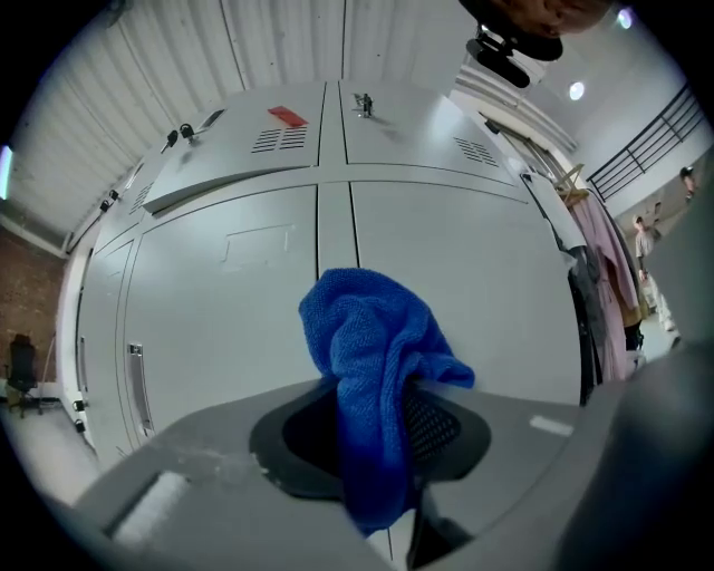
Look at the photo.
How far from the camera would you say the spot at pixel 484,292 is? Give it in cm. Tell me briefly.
The estimated depth of the spot at pixel 484,292 from the camera is 12.1 centimeters.
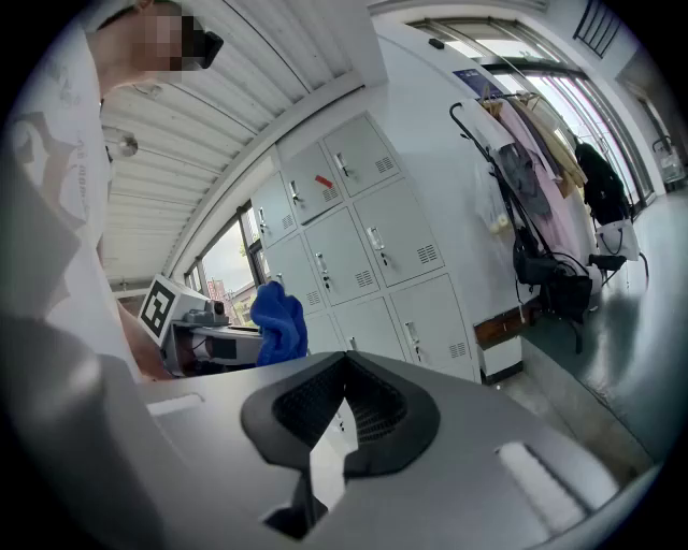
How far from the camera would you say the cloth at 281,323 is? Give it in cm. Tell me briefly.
The estimated depth of the cloth at 281,323 from the camera is 13.7 centimeters.
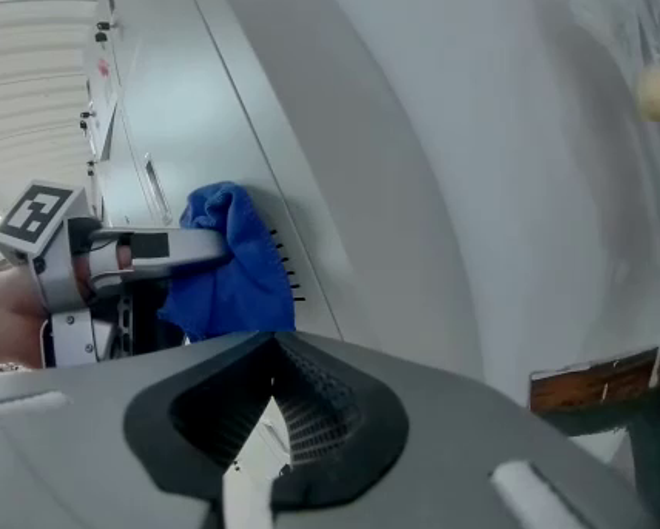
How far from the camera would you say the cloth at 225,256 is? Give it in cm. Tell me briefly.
The estimated depth of the cloth at 225,256 from the camera is 15.2 centimeters.
